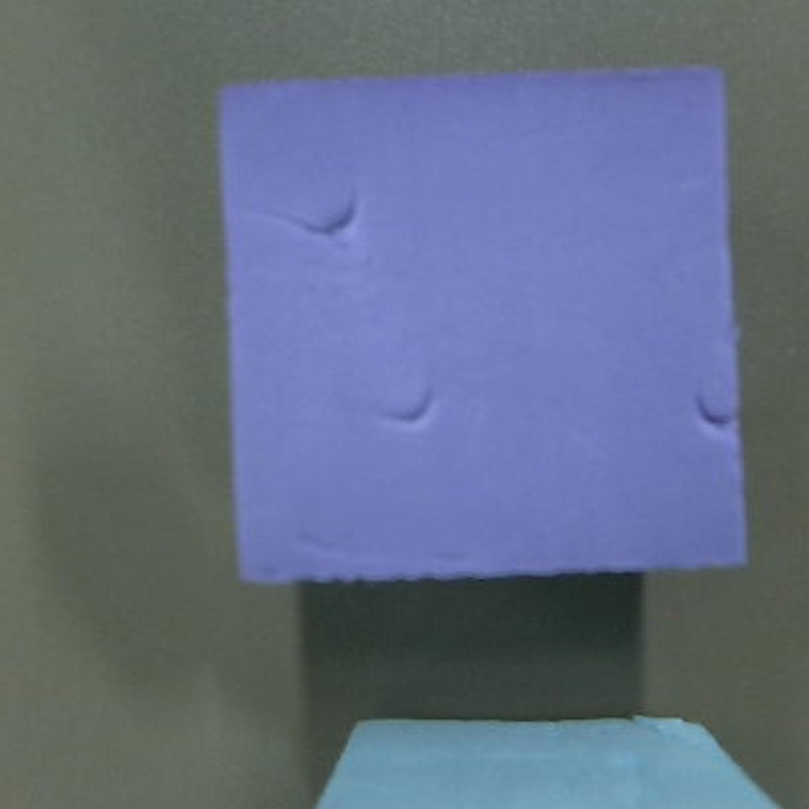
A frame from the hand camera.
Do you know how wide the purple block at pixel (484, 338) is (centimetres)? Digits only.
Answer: 6.0
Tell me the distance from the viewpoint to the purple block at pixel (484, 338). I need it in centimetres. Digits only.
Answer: 11.2
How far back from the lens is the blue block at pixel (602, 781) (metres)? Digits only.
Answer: 0.140
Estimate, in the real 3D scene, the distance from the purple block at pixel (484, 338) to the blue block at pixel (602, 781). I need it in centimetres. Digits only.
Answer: 7.4
